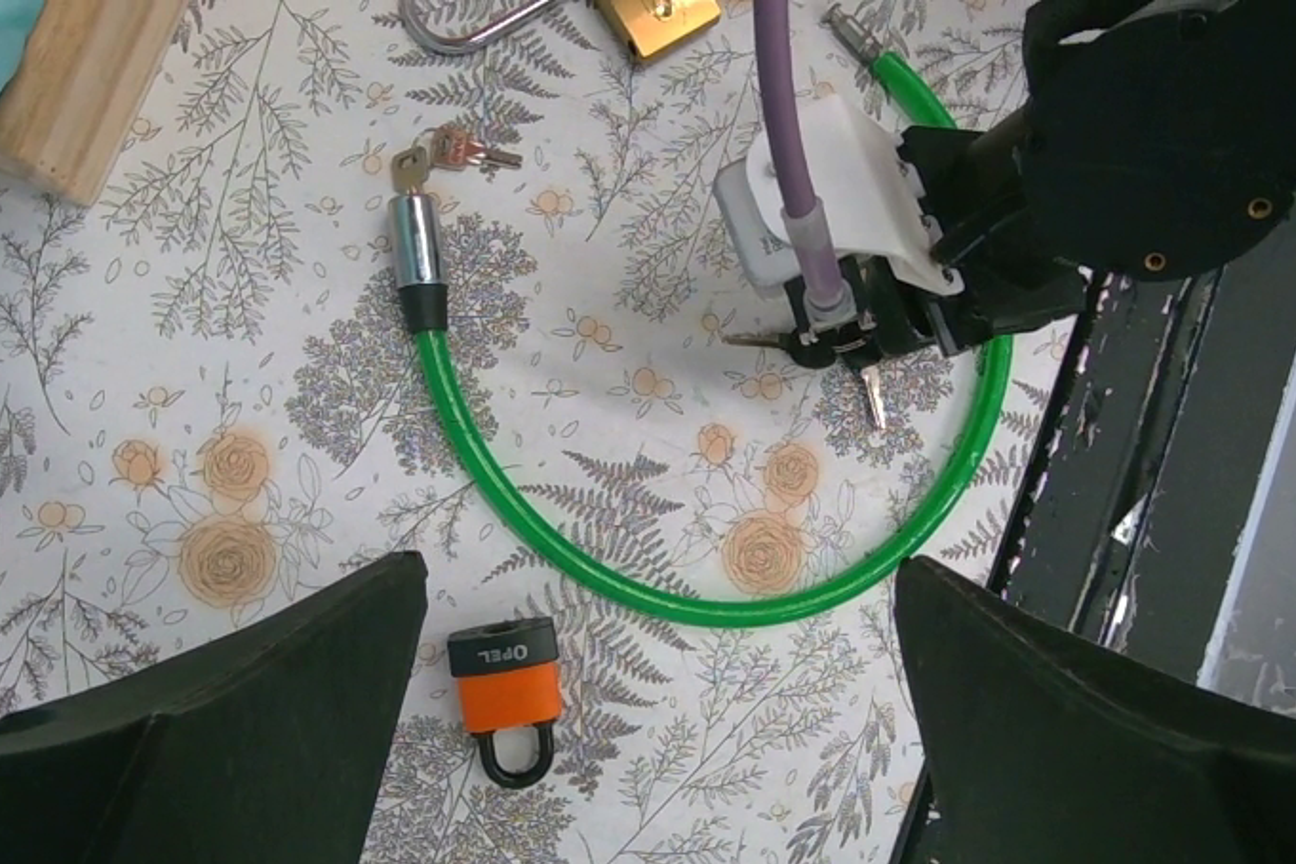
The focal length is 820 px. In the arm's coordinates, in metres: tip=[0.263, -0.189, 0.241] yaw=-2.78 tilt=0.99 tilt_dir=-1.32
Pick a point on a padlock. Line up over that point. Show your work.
Padlock: at (503, 655)
Where the gripper would land: (587, 561)
Gap right in the image ≈ -0.035 m
Gap up in the image ≈ -0.040 m
Image right, in the arm's axes = (cos(yaw), sin(yaw)) = (cos(-2.78), sin(-2.78)) = (-0.935, -0.354)
Image up, in the arm's axes = (-sin(yaw), cos(yaw)) = (0.354, -0.935)
Move = gap right · image right + gap up · image up = -0.035 · (-0.935, -0.354) + (-0.040) · (0.354, -0.935) = (0.019, 0.050) m
Target = tip + move = (0.263, -0.189) + (0.019, 0.050) = (0.282, -0.139) m
Distance to move = √(0.019² + 0.050²) = 0.053 m
Lined up before moving (within 0.02 m)? 0.053 ≥ 0.02, so no
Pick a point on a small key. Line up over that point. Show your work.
Small key: at (457, 151)
Where the gripper would land: (587, 561)
Gap right in the image ≈ -0.062 m
Gap up in the image ≈ 0.185 m
Image right, in the arm's axes = (cos(yaw), sin(yaw)) = (cos(-2.78), sin(-2.78)) = (-0.935, -0.354)
Image up, in the arm's axes = (-sin(yaw), cos(yaw)) = (0.354, -0.935)
Move = gap right · image right + gap up · image up = -0.062 · (-0.935, -0.354) + 0.185 · (0.354, -0.935) = (0.123, -0.151) m
Target = tip + move = (0.263, -0.189) + (0.123, -0.151) = (0.386, -0.340) m
Distance to move = √(0.123² + (-0.151)²) = 0.195 m
Lined up before moving (within 0.02 m)? 0.195 ≥ 0.02, so no
